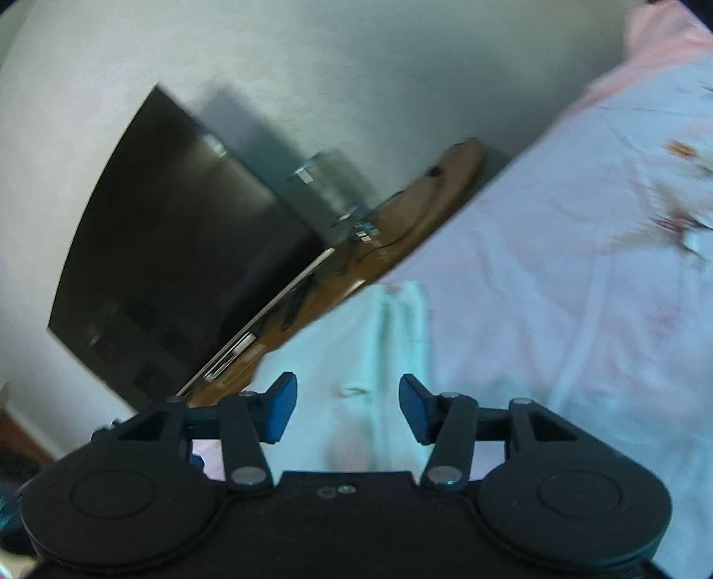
closer one (the point at (553, 467), the pale wall located at (312, 67)) - the point at (553, 467)
closer one (the point at (515, 440), the point at (263, 150)) - the point at (515, 440)
closer one (the point at (625, 223), the point at (168, 90)) - the point at (625, 223)
the point at (211, 47) depth - 0.723m
estimated depth of the point at (163, 299) - 0.892m
the point at (553, 467) to the point at (168, 90) dist - 1.168m
line length the point at (163, 299) to the pale wall located at (312, 67) - 0.786m
